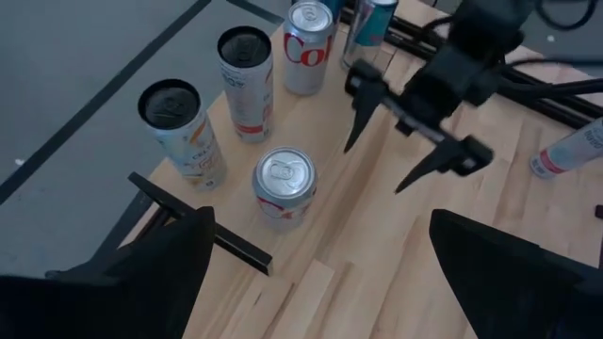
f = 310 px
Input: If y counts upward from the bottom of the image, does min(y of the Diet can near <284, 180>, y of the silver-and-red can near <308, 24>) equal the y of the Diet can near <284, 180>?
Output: yes
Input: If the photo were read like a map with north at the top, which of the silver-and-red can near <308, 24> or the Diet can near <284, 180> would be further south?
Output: the Diet can
